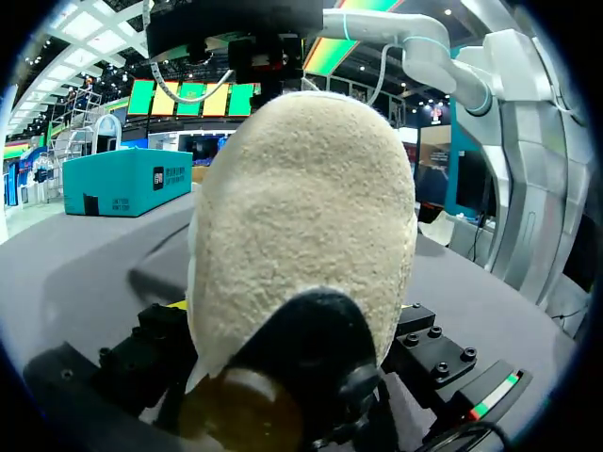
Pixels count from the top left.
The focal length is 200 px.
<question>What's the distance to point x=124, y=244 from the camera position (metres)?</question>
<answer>Approximately 0.200 metres.</answer>
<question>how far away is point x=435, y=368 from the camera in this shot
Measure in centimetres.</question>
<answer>Approximately 3.7 centimetres.</answer>
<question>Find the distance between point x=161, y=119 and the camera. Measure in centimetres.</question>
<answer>Approximately 359.4 centimetres.</answer>
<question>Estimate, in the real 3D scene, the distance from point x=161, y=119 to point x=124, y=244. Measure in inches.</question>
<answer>Approximately 208.2 inches.</answer>
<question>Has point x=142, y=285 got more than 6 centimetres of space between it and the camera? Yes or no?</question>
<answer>Yes.</answer>
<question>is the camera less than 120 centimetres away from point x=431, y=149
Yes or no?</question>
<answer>No.</answer>
